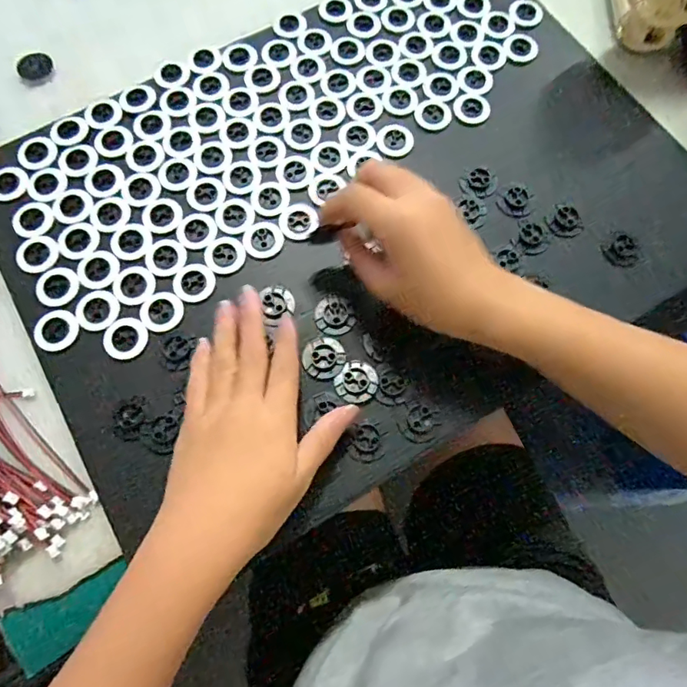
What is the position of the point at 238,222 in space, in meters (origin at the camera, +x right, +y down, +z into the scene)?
(-0.075, -0.087, 0.352)

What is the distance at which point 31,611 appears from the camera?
28.6 cm

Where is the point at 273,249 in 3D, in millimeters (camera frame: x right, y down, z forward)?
(-50, -67, 347)

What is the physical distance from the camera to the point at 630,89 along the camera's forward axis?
39.6cm

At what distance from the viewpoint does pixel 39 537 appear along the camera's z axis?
284 mm

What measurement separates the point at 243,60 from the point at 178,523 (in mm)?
353

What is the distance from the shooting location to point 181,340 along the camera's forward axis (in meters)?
0.322

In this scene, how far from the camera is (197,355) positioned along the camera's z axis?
0.304 meters

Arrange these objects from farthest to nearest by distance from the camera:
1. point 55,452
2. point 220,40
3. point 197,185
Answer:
1. point 220,40
2. point 197,185
3. point 55,452

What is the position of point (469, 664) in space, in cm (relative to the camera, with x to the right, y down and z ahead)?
(7.6, 19.3, 29.5)

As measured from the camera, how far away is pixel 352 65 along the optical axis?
1.302ft

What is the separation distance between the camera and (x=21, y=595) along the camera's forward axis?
28.3 cm

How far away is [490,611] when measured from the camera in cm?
35.6

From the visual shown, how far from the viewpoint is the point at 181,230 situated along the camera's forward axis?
0.348 metres

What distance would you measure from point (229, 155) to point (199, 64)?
0.092 m

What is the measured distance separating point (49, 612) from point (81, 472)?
0.080 m

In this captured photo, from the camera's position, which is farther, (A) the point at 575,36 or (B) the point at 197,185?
(A) the point at 575,36

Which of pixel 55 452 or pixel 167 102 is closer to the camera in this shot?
pixel 55 452

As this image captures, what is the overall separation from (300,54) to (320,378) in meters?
0.270

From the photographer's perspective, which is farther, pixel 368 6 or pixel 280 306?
pixel 368 6

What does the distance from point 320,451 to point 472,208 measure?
0.207 meters

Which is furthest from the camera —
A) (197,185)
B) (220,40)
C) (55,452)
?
(220,40)

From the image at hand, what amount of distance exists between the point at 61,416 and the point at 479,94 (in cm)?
38.4
